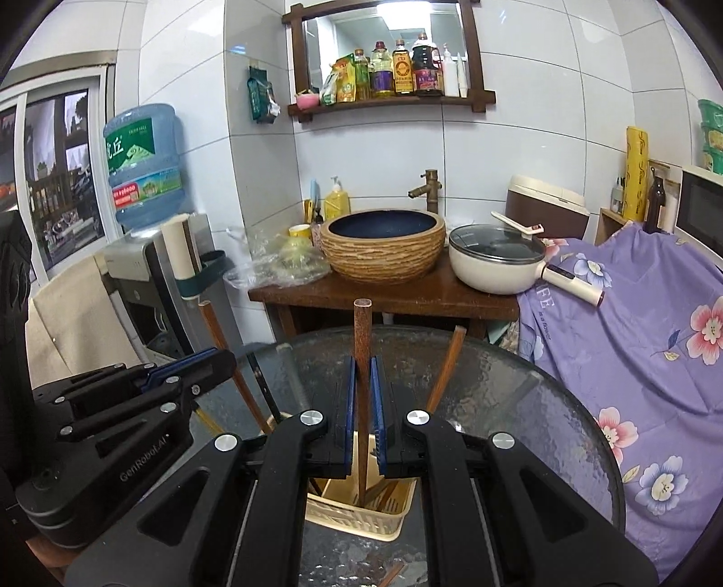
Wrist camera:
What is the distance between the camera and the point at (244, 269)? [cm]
Roughly 82.9 centimeters

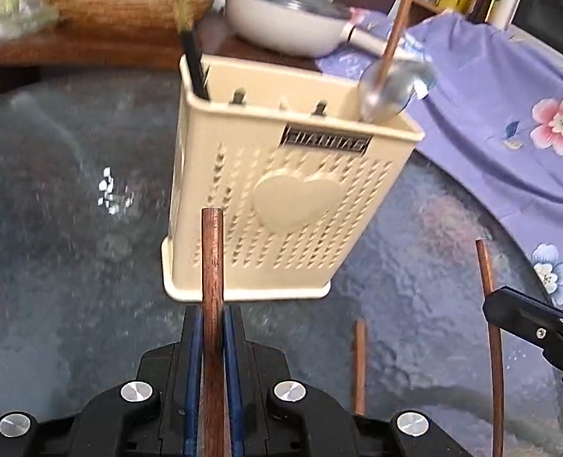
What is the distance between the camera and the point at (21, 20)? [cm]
Roughly 55.8 centimeters

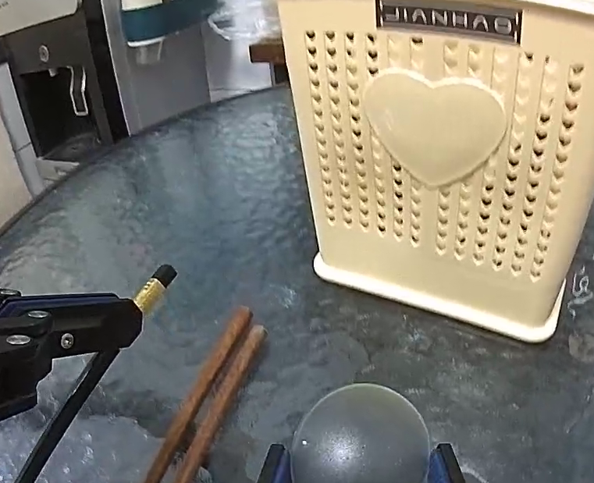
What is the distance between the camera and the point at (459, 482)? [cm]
Roughly 9.0 centimeters

